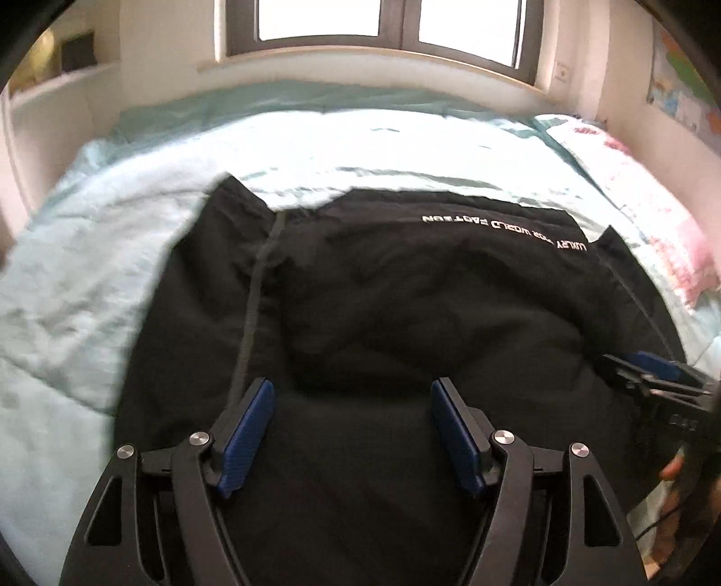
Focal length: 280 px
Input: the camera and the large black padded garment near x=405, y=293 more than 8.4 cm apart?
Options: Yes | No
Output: Yes
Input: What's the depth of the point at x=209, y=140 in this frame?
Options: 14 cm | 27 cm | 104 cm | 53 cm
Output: 53 cm
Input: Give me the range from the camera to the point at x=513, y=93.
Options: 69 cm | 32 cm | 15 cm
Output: 69 cm
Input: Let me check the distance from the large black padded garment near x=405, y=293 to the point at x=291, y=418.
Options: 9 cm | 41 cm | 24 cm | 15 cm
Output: 9 cm
